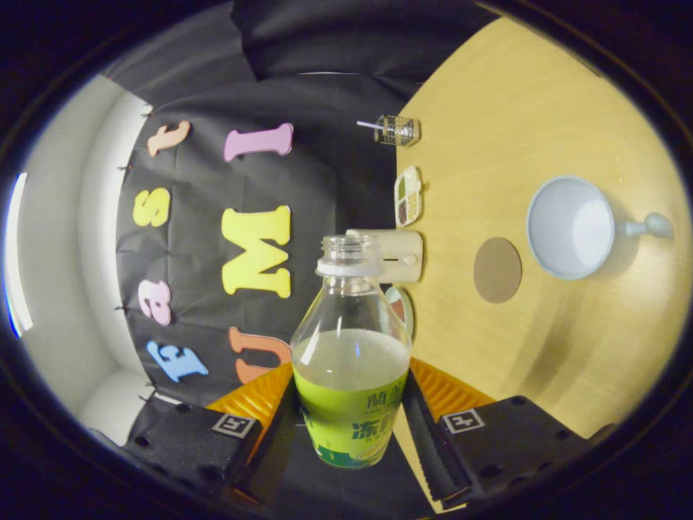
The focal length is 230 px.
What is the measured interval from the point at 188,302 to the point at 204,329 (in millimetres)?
144

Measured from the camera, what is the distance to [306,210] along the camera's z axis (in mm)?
735

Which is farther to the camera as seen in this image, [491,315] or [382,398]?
[491,315]

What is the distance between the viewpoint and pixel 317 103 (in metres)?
0.69

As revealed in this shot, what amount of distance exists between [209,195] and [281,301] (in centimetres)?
53.1

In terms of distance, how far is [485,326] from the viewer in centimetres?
25.8

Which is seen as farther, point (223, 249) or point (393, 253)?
point (223, 249)

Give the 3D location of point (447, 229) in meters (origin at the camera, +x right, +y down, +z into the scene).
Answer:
(0.184, -0.065, 0.392)

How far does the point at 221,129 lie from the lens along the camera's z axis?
0.69 meters

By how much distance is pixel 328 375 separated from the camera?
94mm

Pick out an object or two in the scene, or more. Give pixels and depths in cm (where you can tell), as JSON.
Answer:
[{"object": "wooden table", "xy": [533, 108]}, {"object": "round plate", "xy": [402, 307]}, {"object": "clear plastic bottle", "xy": [351, 347]}, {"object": "rod", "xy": [371, 125]}, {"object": "round brown coaster", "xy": [497, 270], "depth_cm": 24.9}, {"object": "cream box-like appliance", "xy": [400, 256], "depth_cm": 46.4}]

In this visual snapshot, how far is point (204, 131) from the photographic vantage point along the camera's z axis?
0.69m

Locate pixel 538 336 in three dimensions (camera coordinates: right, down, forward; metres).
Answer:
(0.191, 0.086, 0.159)

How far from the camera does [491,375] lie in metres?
0.22

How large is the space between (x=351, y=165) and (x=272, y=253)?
0.43 meters

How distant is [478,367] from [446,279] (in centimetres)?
18.8

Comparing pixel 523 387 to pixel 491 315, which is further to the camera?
pixel 491 315

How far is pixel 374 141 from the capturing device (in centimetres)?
70.9
